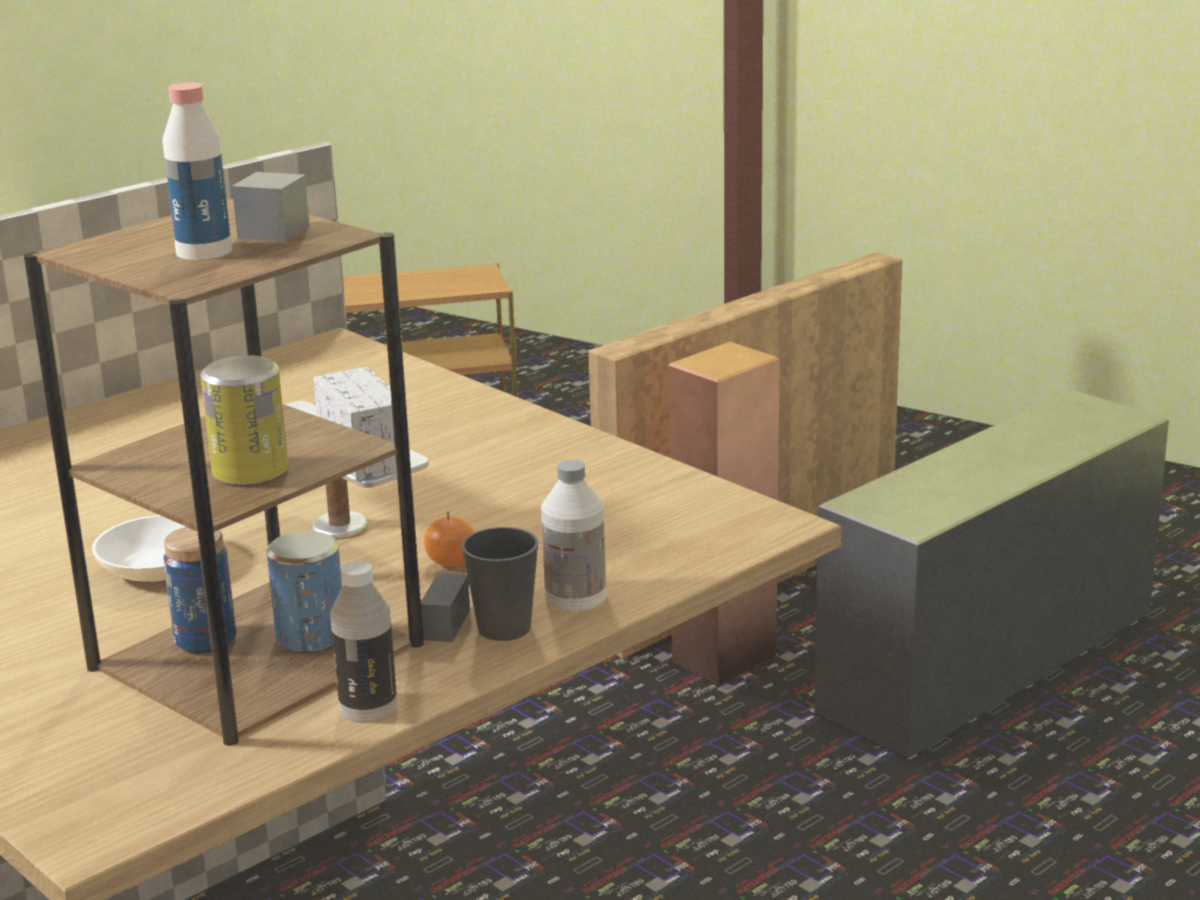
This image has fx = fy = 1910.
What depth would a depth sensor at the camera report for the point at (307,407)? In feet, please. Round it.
8 ft.
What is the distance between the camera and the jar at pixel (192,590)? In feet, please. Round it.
6 ft.
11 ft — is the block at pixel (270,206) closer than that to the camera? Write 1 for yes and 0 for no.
1
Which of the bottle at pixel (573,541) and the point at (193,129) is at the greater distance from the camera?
The bottle at pixel (573,541).
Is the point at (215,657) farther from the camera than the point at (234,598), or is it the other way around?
The point at (234,598).
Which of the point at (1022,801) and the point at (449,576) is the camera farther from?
The point at (1022,801).
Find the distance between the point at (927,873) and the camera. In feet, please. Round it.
10 ft.
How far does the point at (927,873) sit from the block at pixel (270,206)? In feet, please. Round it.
6 ft.
